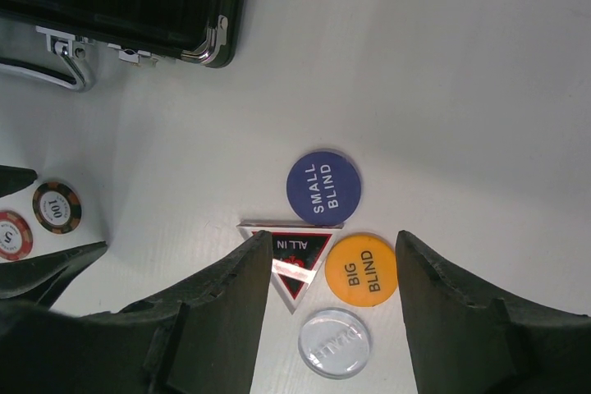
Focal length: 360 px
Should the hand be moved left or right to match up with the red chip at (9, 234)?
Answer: Left
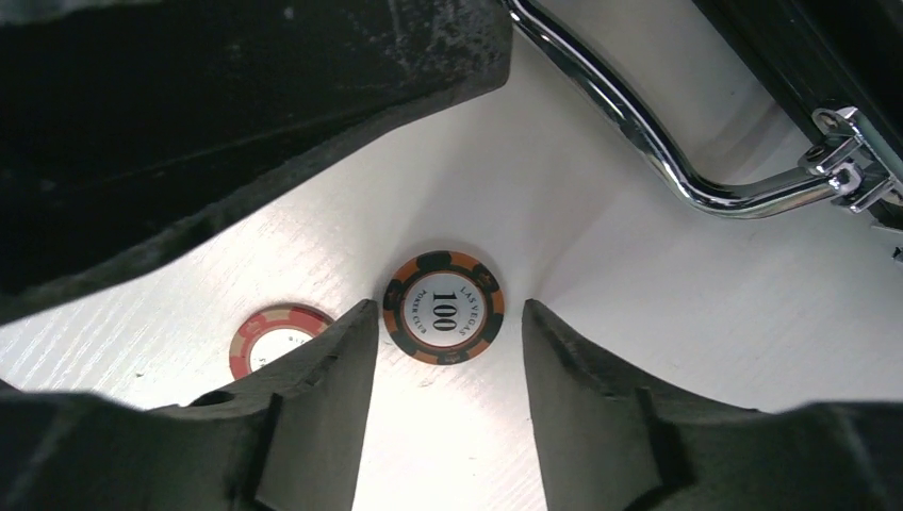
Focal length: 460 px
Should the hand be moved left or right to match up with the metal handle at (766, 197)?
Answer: Right
